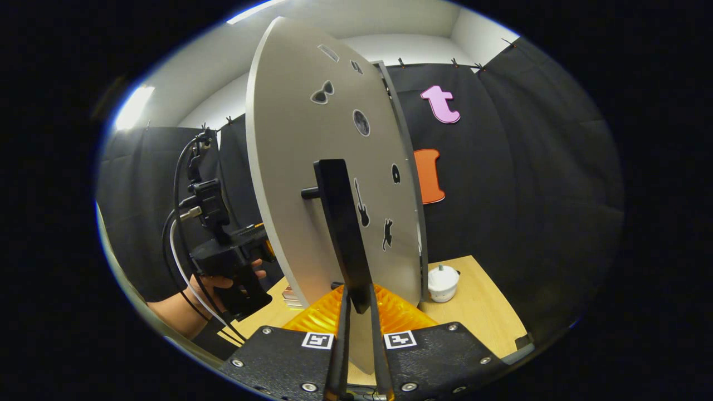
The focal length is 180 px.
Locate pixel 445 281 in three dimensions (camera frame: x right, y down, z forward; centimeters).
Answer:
(31.0, 30.4, 51.8)

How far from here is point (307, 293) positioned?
0.393 ft

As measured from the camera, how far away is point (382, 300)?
108 mm

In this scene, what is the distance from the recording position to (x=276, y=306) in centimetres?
68.1

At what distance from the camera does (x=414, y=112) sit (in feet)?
2.621

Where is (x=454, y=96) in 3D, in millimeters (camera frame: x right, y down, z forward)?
(555, -705, 723)

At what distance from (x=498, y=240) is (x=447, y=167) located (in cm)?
61.3

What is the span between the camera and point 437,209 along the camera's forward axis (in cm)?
87.3

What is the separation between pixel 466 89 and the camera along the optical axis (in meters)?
0.692

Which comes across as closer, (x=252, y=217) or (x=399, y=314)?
(x=399, y=314)

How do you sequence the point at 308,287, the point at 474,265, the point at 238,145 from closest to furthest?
the point at 308,287 → the point at 474,265 → the point at 238,145

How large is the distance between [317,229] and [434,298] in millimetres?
613

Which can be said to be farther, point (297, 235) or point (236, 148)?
point (236, 148)

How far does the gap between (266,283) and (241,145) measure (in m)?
1.140

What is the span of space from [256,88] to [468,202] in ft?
3.286

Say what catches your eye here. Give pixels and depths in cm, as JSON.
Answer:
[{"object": "small white lidded pot", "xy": [442, 282], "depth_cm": 51.9}]

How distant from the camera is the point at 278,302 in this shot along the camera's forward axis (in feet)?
2.363

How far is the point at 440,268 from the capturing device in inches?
22.99
